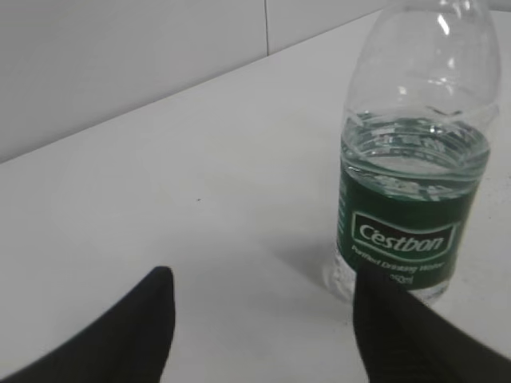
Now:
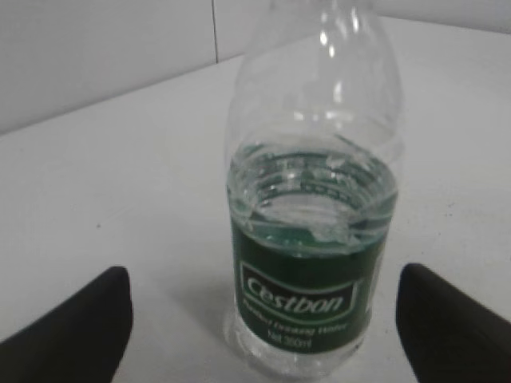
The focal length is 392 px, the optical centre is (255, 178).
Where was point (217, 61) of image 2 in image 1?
[268, 54]
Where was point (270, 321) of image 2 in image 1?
[378, 262]
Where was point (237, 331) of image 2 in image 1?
[337, 280]
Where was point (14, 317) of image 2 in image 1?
[146, 269]
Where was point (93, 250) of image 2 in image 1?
[196, 218]
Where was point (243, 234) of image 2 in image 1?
[360, 186]
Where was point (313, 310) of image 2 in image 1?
[418, 249]
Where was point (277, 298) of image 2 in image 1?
[388, 239]
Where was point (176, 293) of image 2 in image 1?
[276, 251]
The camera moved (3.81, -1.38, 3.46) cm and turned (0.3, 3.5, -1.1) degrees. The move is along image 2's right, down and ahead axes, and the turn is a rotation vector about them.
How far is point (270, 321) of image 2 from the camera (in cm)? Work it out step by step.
Match in image 1: (378, 262)
Lens distortion: small
With the camera's turn undone = (378, 262) rotated by (-0.3, -3.5, 1.1) degrees = (351, 265)
Parallax in x = 351 - 270 = 81 px
Pixels from centre = 351 - 255 = 96 px
Depth = (focal length * move right - pixels from centre * move ahead) / parallax = (392 * 3.81 - 96 * 3.46) / 81 = (1493.52 - 332.16) / 81 = 1161.36 / 81 = 14.3 cm
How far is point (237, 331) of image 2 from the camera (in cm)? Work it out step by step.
Match in image 1: (337, 280)
Lens distortion: small
With the camera's turn undone = (337, 280) rotated by (-0.3, -3.5, 1.1) degrees = (310, 282)
Parallax in x = 310 - 237 = 73 px
Pixels from centre = 310 - 255 = 55 px
Depth = (focal length * move right - pixels from centre * move ahead) / parallax = (392 * 3.81 - 55 * 3.46) / 73 = (1493.52 - 190.3) / 73 = 1303.22 / 73 = 17.9 cm
